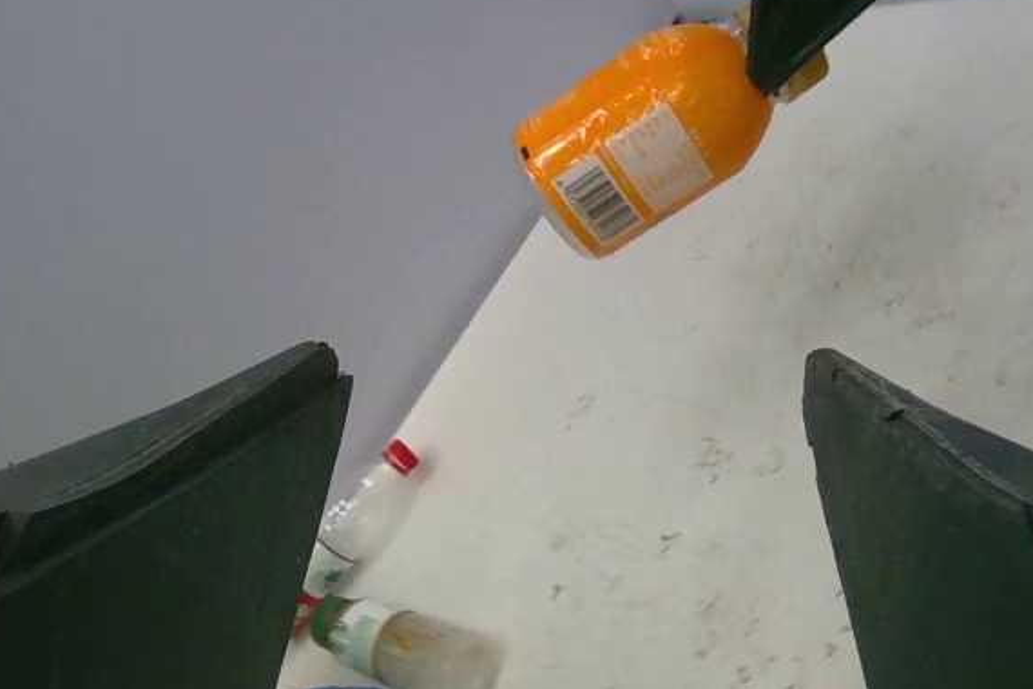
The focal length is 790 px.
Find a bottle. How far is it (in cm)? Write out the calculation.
Position in the image: (646, 136)
Edges: (627, 50), (716, 184)
Apparent size = √((716 − 627)² + (184 − 50)²) = 161 px
Actual size ≈ 5.8 cm
Depth = focal length × actual size / apparent size = 790 × 5.8 / 161 = 28.5 cm
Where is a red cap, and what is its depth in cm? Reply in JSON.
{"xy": [399, 454], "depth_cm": 71.3}
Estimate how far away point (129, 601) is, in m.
0.08
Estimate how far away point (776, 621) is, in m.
0.49
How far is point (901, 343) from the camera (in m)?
0.56
